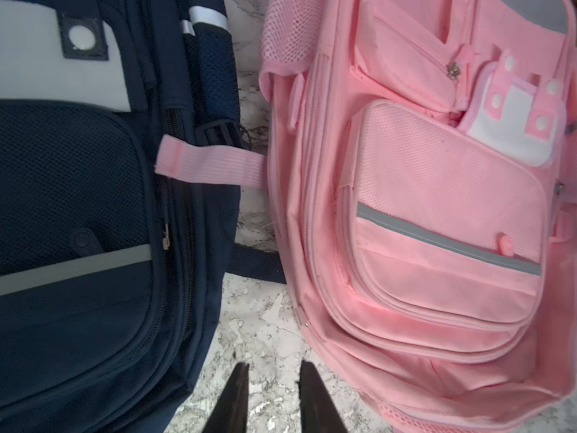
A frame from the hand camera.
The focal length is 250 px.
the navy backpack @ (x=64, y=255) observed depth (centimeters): 14
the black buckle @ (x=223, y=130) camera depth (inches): 7
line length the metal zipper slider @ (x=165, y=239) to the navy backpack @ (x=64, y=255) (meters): 0.05
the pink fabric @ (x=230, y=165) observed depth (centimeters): 18
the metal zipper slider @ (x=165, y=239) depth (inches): 6
